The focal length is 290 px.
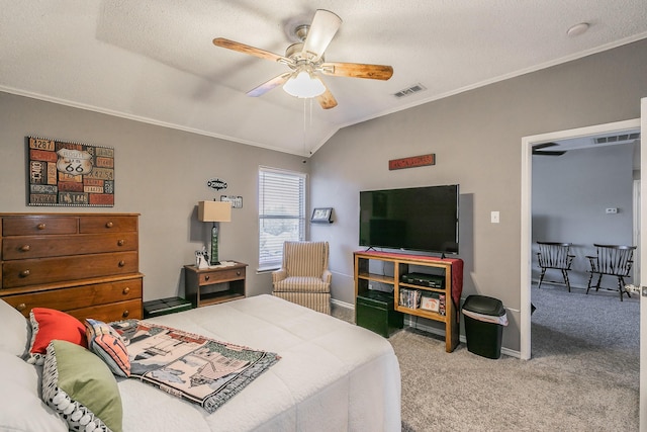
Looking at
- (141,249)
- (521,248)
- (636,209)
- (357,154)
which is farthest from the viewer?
(636,209)

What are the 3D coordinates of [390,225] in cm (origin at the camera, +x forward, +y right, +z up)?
(359, 83, -11)

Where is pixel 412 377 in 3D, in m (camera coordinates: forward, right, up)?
(2.48, 0.76, -1.38)

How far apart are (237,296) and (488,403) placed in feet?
9.41

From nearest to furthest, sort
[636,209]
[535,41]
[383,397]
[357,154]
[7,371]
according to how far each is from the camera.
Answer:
[7,371] < [383,397] < [535,41] < [357,154] < [636,209]

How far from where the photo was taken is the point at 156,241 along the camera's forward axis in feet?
11.3

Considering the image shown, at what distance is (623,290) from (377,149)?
4.96m

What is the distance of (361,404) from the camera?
1.44 meters

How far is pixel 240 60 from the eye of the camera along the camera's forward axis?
105 inches

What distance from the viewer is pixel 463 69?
282 cm

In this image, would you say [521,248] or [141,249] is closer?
[521,248]

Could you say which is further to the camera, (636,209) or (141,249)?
(636,209)

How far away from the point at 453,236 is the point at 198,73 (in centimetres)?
309

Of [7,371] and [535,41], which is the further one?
[535,41]

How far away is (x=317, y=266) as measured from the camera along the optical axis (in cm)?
424

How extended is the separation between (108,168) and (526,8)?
3989 millimetres

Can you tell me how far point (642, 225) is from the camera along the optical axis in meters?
1.75

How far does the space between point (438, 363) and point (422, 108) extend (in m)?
2.82

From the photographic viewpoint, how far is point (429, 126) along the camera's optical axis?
3.50 m

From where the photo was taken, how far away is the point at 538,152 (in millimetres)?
5770

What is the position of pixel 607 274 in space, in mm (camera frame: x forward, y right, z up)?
(5273, 5133, -1061)

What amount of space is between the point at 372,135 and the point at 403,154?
0.59 metres

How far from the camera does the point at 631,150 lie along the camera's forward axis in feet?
18.0
